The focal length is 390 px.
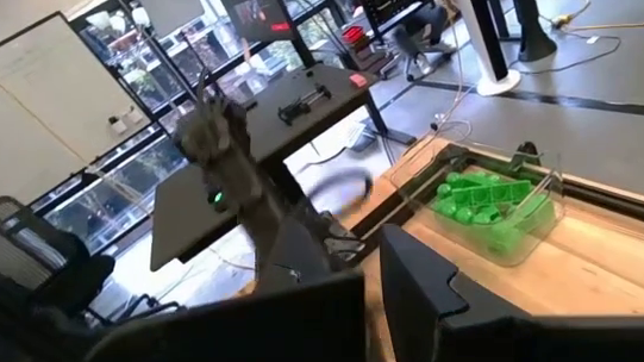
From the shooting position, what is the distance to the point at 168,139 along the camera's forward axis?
3.18 m

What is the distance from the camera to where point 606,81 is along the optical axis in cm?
210.8

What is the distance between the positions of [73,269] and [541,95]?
3.04 meters

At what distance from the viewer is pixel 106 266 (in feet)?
7.62

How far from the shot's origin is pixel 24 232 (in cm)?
239.6

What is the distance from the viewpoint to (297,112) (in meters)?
1.10

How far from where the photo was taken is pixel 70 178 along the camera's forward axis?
9.616 ft

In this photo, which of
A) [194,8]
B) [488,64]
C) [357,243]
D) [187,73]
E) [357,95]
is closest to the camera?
[357,243]

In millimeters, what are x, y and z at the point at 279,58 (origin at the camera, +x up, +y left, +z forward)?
(1035, 357, 3268)

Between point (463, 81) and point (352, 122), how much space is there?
963 millimetres

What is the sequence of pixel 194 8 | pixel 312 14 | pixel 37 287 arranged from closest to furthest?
1. pixel 37 287
2. pixel 194 8
3. pixel 312 14

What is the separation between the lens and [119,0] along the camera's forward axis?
299.6cm

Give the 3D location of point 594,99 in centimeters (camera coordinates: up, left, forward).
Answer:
(46.1, -154.2, 204.7)

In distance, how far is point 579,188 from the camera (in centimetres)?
57.6

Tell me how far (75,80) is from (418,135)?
2423mm

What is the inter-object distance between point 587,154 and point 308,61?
1.43 meters

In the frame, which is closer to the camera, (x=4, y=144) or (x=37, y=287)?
(x=37, y=287)

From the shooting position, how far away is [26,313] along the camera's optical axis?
21.14 inches

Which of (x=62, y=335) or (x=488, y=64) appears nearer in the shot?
(x=62, y=335)

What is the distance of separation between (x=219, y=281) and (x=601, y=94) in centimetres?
257.2

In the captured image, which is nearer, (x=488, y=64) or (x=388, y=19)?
(x=388, y=19)

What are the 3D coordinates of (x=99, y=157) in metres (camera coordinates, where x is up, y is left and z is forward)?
(0.174, 1.638, 2.948)

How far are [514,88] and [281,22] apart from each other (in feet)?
7.01
